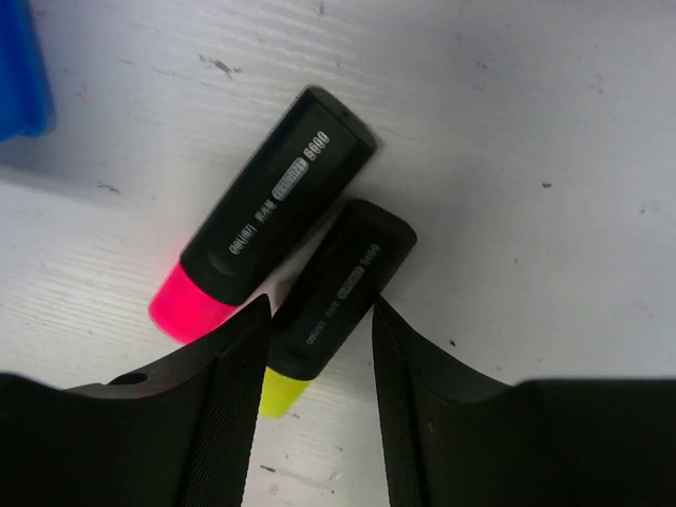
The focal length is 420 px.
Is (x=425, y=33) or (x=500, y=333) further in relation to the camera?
(x=500, y=333)

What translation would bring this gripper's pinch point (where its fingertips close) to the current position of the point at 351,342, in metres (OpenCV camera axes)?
(0.011, 0.016, 0.013)

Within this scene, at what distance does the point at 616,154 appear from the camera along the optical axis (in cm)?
10.5

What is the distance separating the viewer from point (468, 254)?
0.130m

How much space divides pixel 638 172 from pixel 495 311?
58 mm

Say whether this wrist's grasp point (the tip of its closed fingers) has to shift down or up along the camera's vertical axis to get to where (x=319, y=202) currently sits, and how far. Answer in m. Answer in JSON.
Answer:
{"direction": "up", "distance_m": 0.033}

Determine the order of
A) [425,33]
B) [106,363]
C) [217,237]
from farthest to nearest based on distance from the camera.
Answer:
[106,363], [217,237], [425,33]

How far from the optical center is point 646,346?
139 millimetres

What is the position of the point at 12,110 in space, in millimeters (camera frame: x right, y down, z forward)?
(-91, -42, 114)

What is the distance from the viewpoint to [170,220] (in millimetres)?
142

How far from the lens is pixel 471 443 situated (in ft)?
0.167

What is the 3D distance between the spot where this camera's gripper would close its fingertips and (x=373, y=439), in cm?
9.0

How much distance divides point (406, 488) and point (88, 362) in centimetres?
18.5

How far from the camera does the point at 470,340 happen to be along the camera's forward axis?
15.1 cm

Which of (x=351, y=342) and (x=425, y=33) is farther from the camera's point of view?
(x=351, y=342)

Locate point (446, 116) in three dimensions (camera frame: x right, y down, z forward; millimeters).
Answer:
(28, -37, 107)

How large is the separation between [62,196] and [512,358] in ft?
0.567

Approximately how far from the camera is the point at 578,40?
9.2 centimetres

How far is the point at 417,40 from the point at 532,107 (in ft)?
0.108

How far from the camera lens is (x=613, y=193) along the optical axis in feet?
0.364

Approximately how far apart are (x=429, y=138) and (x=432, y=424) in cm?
7.7

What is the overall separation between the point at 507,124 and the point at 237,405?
0.097m

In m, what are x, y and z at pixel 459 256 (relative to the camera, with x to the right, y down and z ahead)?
(0.038, -0.001, 0.131)

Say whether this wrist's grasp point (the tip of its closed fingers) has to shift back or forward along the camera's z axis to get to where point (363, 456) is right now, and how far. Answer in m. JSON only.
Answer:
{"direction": "forward", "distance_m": 0.062}

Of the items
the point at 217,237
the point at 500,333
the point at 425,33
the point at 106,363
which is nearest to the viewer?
the point at 425,33

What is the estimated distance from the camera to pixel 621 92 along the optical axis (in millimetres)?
97

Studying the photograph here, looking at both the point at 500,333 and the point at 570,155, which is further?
the point at 500,333
